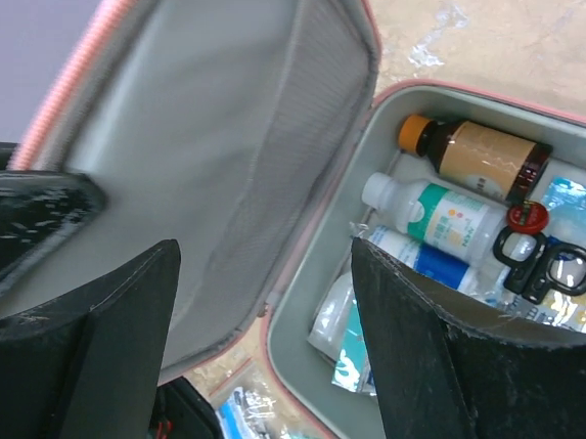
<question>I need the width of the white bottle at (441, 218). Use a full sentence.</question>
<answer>The white bottle at (441, 218) has a width of 42mm.</answer>
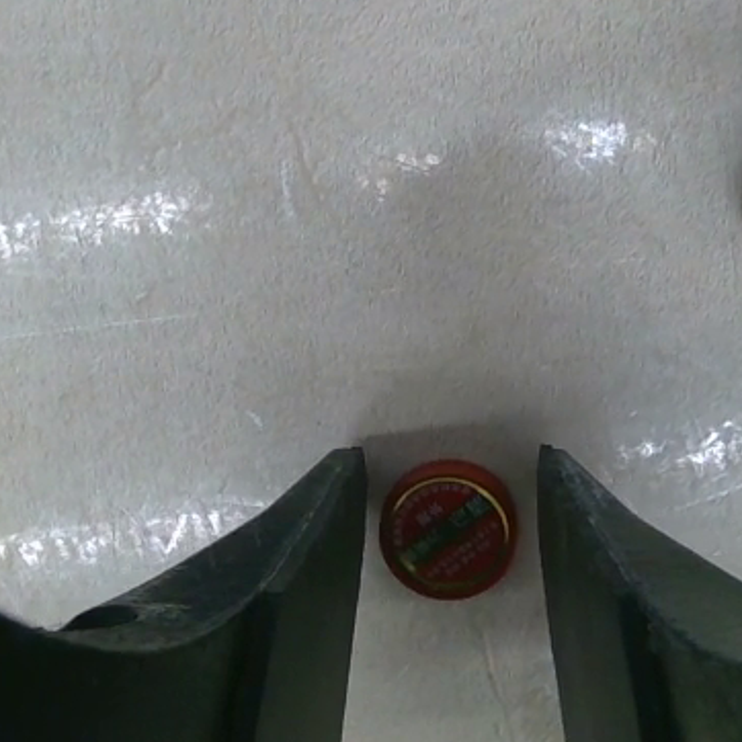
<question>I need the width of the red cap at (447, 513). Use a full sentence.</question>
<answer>The red cap at (447, 513) has a width of 25mm.</answer>
